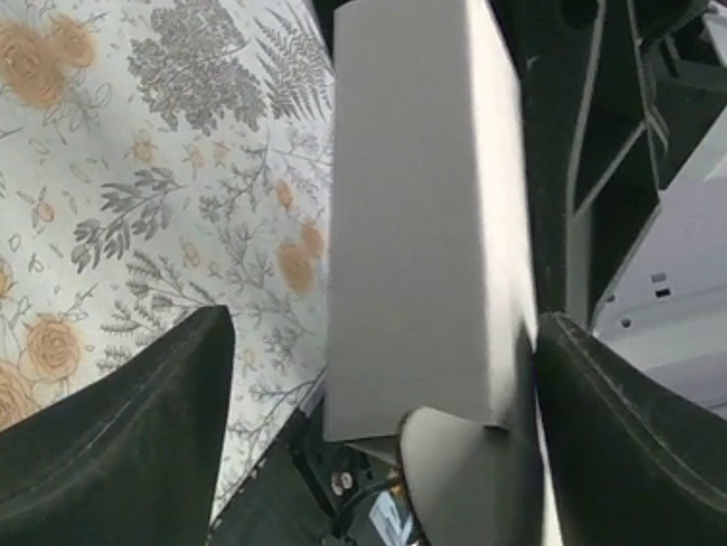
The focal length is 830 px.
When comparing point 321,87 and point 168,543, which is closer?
point 168,543

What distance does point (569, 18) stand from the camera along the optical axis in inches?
6.95

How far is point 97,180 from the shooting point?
421mm

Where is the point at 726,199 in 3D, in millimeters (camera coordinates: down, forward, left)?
(-68, 752, -337)

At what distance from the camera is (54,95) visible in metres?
0.415

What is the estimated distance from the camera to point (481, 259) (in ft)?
0.397

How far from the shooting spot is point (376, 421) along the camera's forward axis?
0.118m

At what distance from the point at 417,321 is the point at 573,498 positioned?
3.3cm

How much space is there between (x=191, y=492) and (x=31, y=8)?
0.372 m

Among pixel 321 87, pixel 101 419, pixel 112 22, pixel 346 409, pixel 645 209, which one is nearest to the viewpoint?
pixel 101 419

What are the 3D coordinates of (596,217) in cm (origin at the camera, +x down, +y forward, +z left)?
(-1.4, 20.1, -5.7)

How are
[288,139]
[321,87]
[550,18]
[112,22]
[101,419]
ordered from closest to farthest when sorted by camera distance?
[101,419]
[550,18]
[112,22]
[288,139]
[321,87]

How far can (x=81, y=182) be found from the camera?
0.411 metres

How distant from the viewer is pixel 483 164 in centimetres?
12.7

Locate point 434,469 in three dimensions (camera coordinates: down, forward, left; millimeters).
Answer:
(25, 107, -9)

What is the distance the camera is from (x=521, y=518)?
119mm

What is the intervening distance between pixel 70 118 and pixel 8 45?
0.044m

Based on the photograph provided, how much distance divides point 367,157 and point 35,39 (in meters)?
0.340

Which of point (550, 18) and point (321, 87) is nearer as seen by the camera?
point (550, 18)

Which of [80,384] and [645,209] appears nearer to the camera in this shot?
[645,209]

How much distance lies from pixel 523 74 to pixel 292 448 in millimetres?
350

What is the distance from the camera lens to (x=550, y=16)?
0.174 m

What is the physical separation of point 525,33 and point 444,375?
92 millimetres
